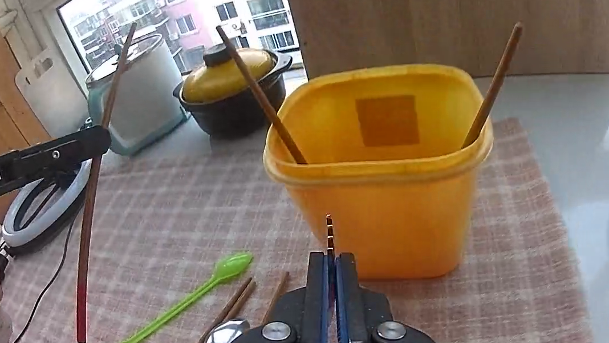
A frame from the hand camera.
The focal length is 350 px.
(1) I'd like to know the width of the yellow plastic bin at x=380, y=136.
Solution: 12.1 cm.
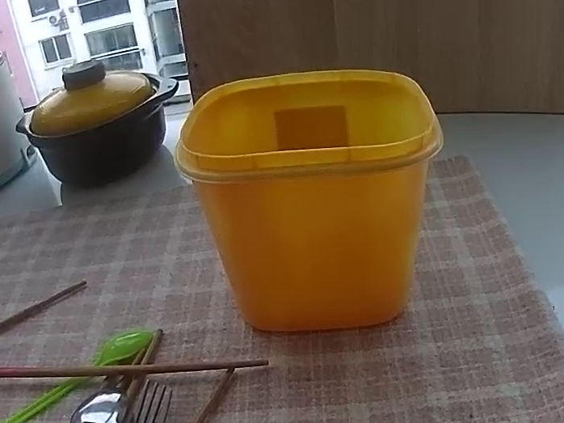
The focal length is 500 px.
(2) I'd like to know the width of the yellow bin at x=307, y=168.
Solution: 12.0 cm.
